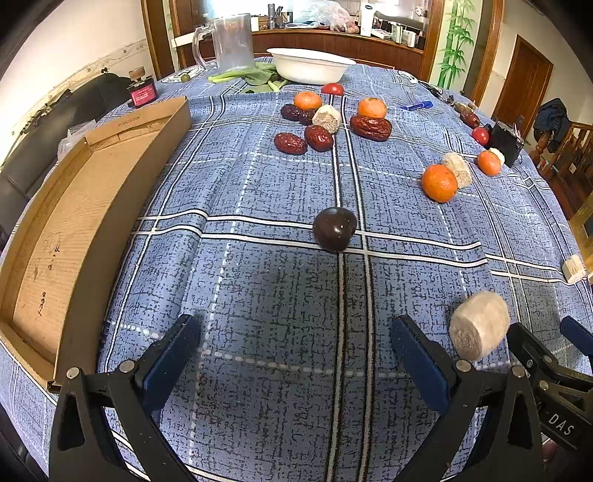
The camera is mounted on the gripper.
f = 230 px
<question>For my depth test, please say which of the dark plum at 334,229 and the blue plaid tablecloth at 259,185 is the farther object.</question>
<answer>blue plaid tablecloth</answer>
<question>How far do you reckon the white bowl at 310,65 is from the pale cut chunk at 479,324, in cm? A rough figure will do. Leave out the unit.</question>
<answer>37</answer>
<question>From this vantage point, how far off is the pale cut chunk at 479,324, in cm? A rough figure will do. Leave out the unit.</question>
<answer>8</answer>
